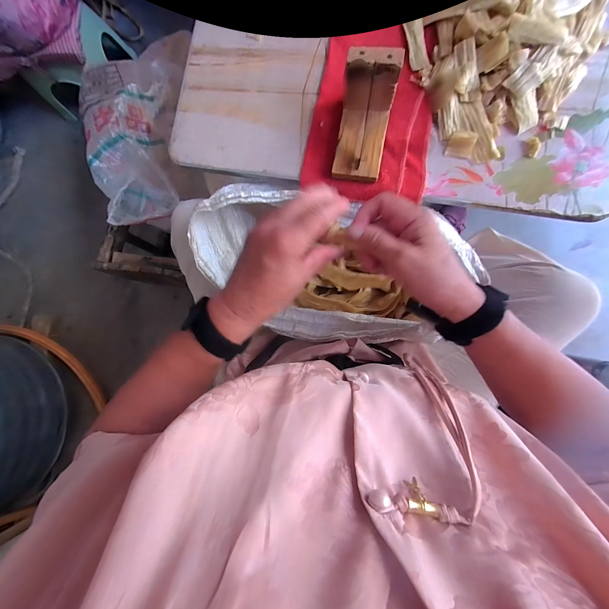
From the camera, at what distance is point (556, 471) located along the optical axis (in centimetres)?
18.6

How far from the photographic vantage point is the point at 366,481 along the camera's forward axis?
16.1cm

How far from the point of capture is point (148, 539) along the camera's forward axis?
0.122 metres

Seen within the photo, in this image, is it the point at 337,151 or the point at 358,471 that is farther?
the point at 337,151

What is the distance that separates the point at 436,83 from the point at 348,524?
1.531 feet

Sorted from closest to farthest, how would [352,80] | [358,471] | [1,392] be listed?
[358,471], [352,80], [1,392]

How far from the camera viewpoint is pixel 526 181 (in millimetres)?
329

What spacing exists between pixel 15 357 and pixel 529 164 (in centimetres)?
133.7

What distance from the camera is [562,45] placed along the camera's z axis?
29.7 centimetres

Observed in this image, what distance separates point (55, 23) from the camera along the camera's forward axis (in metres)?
0.667

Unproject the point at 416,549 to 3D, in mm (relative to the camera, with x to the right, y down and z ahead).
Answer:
(57, 124, 132)

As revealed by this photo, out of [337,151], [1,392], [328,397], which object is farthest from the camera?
[1,392]

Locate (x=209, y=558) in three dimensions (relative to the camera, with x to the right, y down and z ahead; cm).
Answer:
(-4.5, 12.0, 12.3)

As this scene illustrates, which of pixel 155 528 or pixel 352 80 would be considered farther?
pixel 352 80

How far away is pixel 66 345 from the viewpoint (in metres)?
0.906

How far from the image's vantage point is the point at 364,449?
0.570 feet

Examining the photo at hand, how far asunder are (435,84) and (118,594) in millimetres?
518

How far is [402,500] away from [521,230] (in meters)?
0.864

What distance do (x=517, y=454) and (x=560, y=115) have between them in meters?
0.398

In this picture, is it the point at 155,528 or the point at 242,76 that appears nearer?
the point at 155,528

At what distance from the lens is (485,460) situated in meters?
0.184

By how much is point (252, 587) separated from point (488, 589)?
109 millimetres

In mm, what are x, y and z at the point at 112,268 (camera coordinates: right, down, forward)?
(-482, -91, 656)
